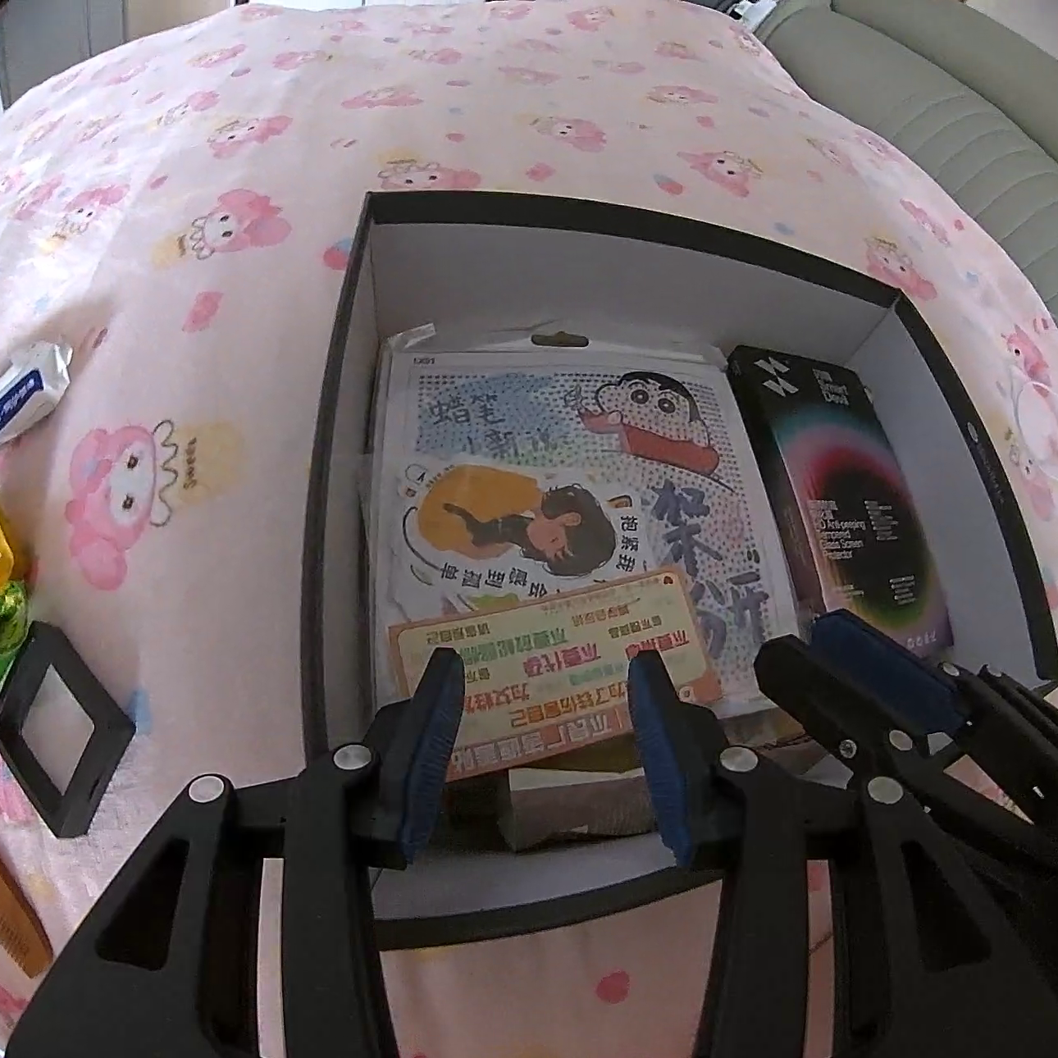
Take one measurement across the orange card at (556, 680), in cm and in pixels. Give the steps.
Physical size ≈ 5.3 cm
Edge pixels: (539, 600), (571, 749)
Apparent size = √((571 − 539)² + (749 − 600)²) = 152 px
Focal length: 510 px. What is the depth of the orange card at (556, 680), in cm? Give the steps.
Distance = focal length × physical size ÷ apparent size = 510 × 5.3 ÷ 152 = 17.8 cm
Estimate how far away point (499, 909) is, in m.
0.081
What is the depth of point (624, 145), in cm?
39.0
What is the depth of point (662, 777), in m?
0.082
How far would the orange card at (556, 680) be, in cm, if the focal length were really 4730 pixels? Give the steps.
Distance = focal length × physical size ÷ apparent size = 4730 × 5.3 ÷ 152 = 164.9 cm
